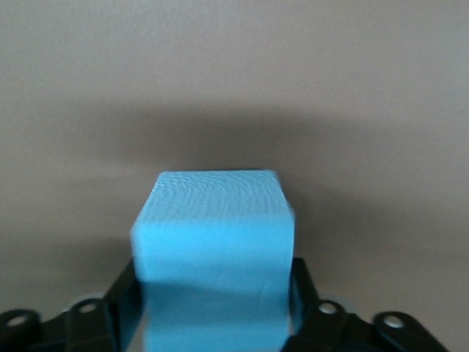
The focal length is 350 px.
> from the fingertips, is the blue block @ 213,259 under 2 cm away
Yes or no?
no
